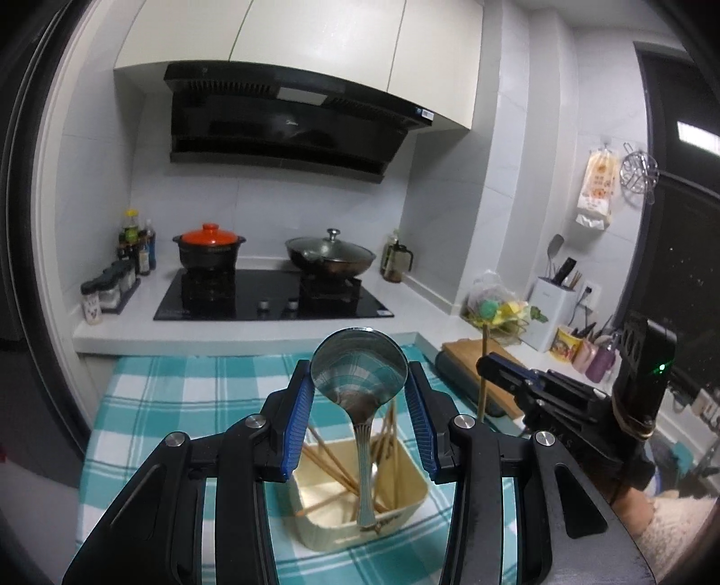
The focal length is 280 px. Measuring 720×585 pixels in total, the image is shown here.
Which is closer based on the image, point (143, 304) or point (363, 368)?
point (363, 368)

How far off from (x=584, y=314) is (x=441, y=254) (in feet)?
2.06

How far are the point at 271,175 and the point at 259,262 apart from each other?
0.37 m

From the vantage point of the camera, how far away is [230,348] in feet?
2.05

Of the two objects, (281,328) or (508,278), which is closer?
(281,328)

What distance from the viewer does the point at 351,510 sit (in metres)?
0.34

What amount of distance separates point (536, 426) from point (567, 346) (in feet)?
2.97

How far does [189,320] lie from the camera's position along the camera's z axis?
2.123 feet

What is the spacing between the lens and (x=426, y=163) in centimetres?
112.2

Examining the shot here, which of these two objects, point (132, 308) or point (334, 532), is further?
point (132, 308)

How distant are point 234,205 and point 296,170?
11.54 inches

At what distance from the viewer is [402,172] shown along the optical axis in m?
1.23

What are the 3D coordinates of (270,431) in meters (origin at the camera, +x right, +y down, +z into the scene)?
(-0.025, 0.039, 0.072)

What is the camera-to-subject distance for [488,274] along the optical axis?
3.168 ft

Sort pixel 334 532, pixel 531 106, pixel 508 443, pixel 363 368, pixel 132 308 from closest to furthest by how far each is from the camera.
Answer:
pixel 508 443
pixel 363 368
pixel 334 532
pixel 132 308
pixel 531 106

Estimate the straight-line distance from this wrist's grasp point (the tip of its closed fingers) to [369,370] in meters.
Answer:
0.03

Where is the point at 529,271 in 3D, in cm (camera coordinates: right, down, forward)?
(63.5, -10.0, 88.4)

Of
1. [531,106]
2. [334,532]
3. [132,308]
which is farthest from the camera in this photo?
[531,106]

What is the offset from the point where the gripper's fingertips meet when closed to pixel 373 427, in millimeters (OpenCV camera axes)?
(32, 229, 394)

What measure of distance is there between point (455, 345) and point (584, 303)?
57.4 cm

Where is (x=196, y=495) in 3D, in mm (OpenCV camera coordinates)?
(-43, 53, 51)

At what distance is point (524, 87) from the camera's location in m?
0.72

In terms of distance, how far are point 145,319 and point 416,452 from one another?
743 millimetres

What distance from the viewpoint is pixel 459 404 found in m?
0.63

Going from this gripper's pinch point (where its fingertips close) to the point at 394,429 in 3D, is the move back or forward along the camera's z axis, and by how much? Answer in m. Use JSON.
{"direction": "forward", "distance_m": 0.236}

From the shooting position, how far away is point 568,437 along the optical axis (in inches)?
4.59

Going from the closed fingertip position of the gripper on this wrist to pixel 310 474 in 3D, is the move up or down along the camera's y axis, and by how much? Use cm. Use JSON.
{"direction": "down", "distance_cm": 22.9}
